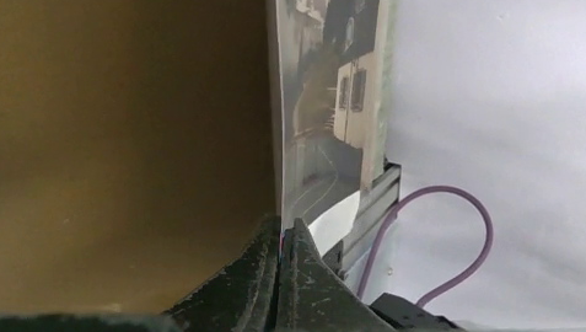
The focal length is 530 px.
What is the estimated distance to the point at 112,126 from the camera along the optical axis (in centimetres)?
22.5

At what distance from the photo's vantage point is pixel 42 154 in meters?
0.199

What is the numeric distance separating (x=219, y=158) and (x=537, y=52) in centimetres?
39.5

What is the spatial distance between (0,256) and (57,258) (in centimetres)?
2.5

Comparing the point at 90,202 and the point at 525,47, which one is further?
the point at 525,47

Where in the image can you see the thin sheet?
[320,129]

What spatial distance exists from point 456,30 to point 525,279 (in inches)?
11.73

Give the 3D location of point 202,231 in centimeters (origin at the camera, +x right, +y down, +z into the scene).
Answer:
(-5.0, 3.6, 29.6)

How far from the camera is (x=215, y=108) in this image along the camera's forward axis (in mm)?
287

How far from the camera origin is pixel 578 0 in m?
0.508

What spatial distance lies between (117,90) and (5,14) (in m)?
0.056

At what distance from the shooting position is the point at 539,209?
58.0 cm

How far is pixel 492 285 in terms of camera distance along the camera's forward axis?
2.067ft

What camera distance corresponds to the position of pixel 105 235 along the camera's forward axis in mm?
232

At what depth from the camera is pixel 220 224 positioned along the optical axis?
12.25 inches

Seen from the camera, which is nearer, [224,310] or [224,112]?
[224,310]

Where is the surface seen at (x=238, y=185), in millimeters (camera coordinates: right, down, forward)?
(-32, 11, 322)

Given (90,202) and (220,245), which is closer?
(90,202)
